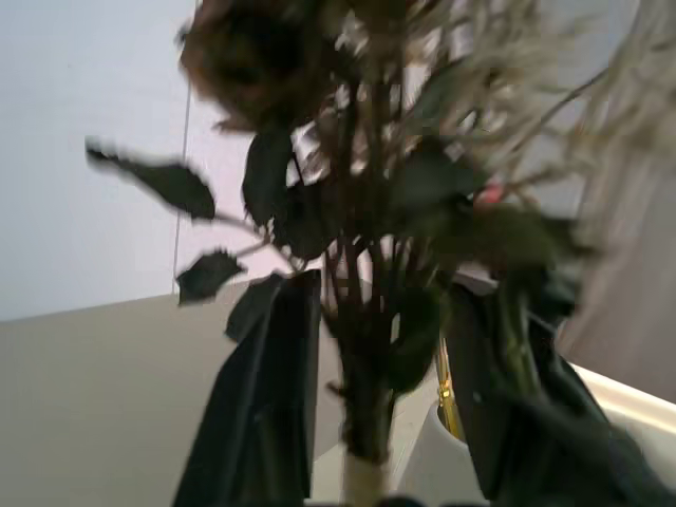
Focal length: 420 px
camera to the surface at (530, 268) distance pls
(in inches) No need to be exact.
Roughly 3in.
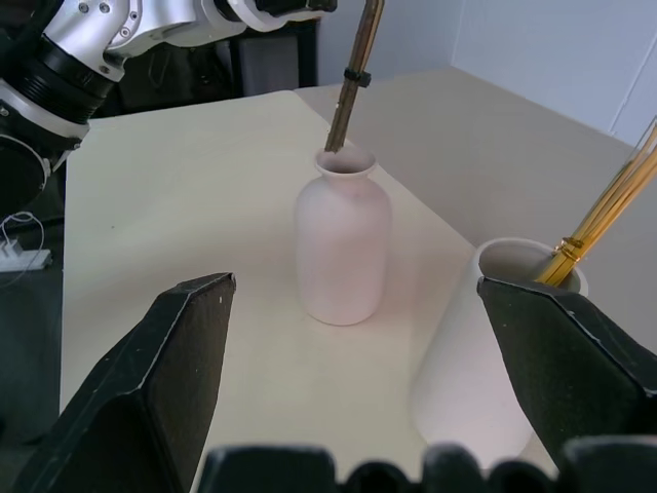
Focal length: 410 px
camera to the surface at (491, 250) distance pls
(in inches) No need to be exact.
Roughly 9in.
